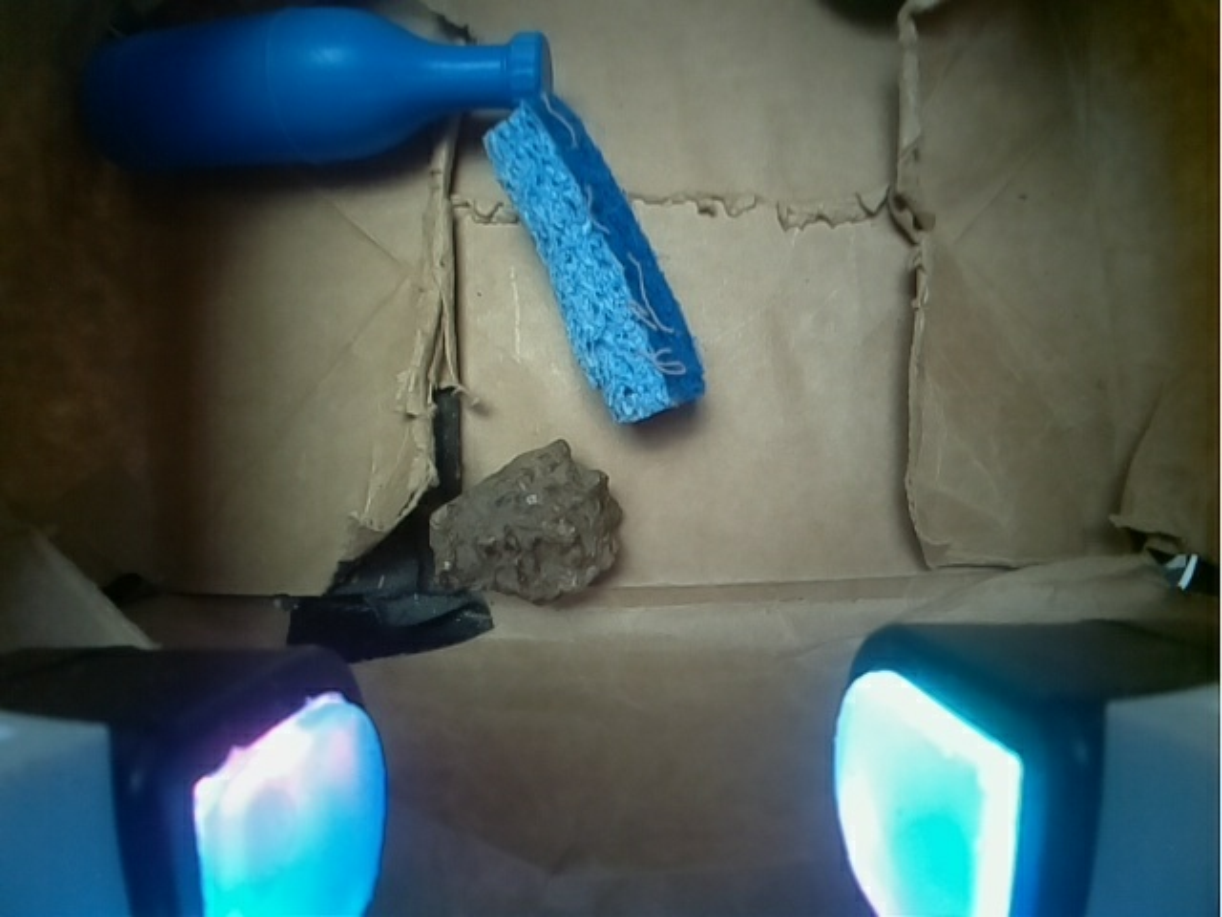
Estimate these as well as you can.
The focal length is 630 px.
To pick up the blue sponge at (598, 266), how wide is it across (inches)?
The true width of the blue sponge at (598, 266) is 0.8 in.

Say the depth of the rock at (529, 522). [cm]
The distance between the lens and the rock at (529, 522) is 12.7 cm.

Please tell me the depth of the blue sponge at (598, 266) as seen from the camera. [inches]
The estimated depth of the blue sponge at (598, 266) from the camera is 4.9 in.

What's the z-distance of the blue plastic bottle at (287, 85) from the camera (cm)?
The blue plastic bottle at (287, 85) sits 13.0 cm from the camera.

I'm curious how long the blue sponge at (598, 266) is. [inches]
The estimated length of the blue sponge at (598, 266) is 2.7 in.

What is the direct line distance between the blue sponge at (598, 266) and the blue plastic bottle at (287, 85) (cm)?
The blue plastic bottle at (287, 85) lies at a distance from the blue sponge at (598, 266) of about 8.0 cm.

